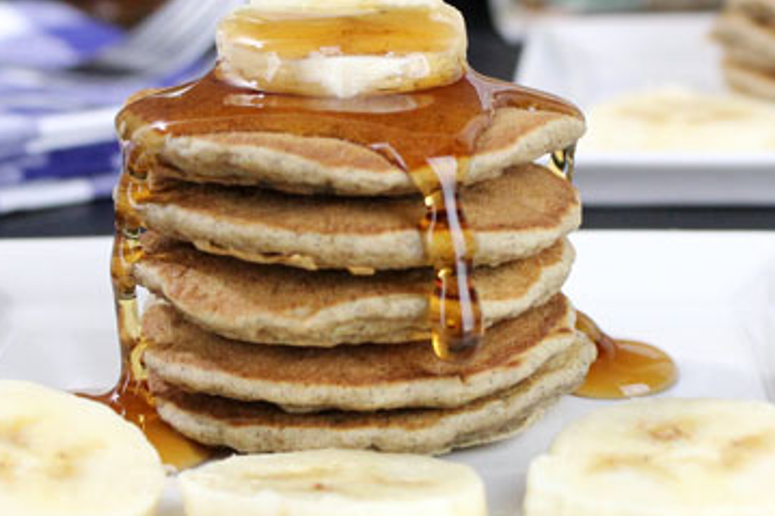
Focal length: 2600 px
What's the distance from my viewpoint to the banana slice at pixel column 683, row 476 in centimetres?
32.8

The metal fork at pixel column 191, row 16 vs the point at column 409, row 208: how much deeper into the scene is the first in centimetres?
24.8

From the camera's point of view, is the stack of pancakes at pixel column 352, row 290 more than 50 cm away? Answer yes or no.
no

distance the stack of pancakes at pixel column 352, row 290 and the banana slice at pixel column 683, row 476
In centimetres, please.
5.2

